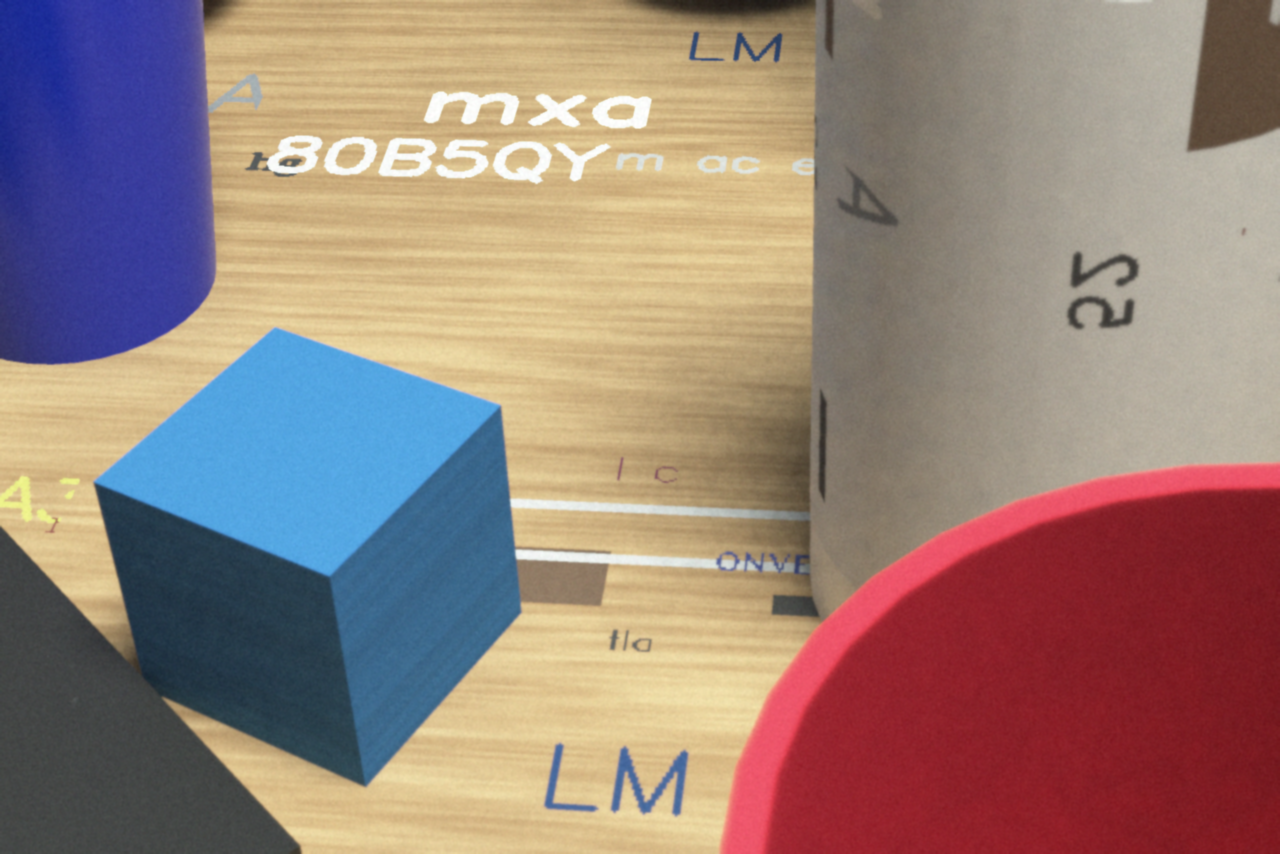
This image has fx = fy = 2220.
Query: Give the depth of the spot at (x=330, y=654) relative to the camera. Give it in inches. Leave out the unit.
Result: 11.4
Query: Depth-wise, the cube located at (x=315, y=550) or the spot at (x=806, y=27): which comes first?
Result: cube located at (x=315, y=550)
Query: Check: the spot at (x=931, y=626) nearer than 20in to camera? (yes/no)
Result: Yes.
